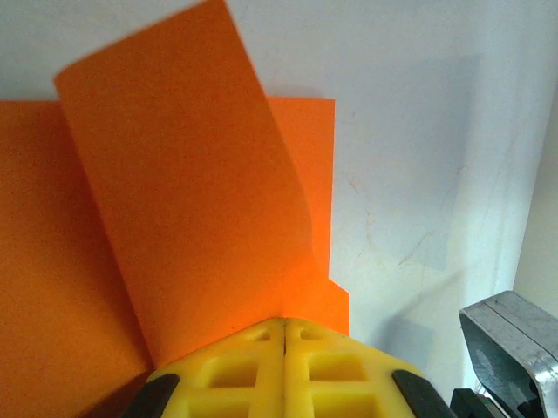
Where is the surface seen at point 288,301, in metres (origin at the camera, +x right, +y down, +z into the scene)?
(0.002, 0.024, 0.088)

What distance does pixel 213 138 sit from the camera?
0.06m

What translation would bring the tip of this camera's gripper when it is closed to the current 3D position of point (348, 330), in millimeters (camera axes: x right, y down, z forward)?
(25, 12, 37)

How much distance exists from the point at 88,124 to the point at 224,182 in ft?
0.08

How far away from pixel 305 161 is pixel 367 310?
0.258 feet

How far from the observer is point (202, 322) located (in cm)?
7.0

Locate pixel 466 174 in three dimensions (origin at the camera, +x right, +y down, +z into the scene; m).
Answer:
(0.118, -0.022, 0.216)

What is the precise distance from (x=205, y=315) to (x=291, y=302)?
0.087 feet

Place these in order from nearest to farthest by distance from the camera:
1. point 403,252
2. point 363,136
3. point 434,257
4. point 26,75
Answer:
point 26,75, point 363,136, point 403,252, point 434,257

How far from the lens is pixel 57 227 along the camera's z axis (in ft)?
0.17

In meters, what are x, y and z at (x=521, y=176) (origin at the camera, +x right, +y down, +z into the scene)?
(0.284, -0.038, 0.398)

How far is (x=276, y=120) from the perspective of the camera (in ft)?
0.27

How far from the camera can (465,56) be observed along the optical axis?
0.18 metres

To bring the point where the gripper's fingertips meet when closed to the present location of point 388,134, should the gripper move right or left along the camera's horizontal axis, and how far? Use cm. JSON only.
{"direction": "right", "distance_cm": 3.9}

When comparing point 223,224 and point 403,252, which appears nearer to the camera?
point 223,224

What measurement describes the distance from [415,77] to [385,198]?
0.05 m

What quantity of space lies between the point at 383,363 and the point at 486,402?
0.14 metres

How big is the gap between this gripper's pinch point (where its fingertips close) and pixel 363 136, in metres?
0.07

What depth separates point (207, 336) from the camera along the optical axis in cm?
7.2

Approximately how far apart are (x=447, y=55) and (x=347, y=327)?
13.0 cm

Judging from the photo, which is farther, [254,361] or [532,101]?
[532,101]

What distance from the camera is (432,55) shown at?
0.14 metres

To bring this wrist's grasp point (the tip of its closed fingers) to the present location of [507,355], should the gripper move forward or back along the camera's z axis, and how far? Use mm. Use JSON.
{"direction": "forward", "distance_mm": 22}

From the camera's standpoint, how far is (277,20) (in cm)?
7.7

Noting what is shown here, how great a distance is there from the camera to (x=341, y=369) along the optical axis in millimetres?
72

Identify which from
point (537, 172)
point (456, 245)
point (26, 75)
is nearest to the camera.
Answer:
point (26, 75)

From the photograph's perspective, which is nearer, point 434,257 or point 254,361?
point 254,361
